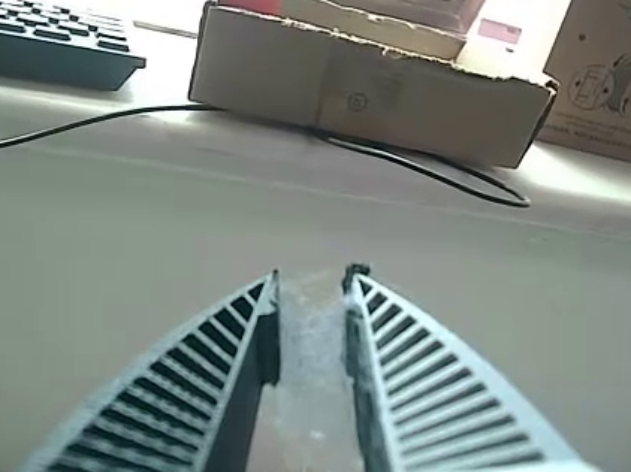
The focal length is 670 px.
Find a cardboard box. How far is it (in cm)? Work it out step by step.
Location: (262, 66)
Edges: (199, 39), (544, 114)
Span in the image = √((544 - 199)² + (114 - 39)²) = 353 px
Actual span ≈ 18.2 cm
Distance from the camera = focal length · actual span / span in the image = 670 · 18.2 / 353 = 34.5 cm
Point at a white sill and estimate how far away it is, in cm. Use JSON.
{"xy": [580, 193], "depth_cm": 38.9}
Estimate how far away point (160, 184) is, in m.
0.357
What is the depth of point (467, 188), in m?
0.369
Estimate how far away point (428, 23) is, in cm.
76.0
